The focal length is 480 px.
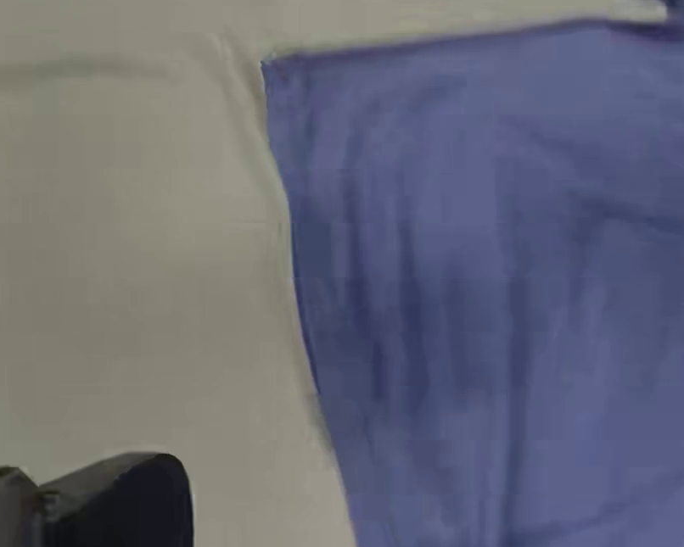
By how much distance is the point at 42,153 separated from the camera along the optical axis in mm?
354

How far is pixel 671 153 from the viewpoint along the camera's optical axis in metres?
0.285

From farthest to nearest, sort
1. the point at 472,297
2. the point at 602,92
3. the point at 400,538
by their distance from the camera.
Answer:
the point at 602,92
the point at 472,297
the point at 400,538

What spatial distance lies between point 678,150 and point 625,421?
20.9 cm

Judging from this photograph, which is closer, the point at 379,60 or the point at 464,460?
the point at 464,460

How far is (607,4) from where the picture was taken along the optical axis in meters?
0.373

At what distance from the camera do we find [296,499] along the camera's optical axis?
0.755ft

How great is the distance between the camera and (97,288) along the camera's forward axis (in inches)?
11.51

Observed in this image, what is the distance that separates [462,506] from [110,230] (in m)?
0.273

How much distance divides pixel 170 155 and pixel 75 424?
7.52 inches

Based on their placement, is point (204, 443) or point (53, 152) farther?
point (53, 152)

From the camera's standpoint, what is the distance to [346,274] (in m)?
0.277

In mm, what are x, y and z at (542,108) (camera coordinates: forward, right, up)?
(314, 143, 119)

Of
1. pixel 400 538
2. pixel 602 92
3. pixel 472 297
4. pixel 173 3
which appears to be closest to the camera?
pixel 400 538

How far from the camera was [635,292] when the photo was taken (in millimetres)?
245

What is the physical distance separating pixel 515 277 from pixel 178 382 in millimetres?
199

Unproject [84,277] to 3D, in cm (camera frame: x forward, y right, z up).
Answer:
(29.7, -17.1, -0.6)

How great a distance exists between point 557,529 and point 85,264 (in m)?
0.320

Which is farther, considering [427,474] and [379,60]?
[379,60]

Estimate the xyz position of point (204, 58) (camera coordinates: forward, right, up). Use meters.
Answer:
(0.379, -0.123, 0.178)

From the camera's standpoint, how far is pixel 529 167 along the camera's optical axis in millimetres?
294

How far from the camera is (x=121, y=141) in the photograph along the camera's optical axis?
346 millimetres

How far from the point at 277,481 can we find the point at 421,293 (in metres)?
0.127
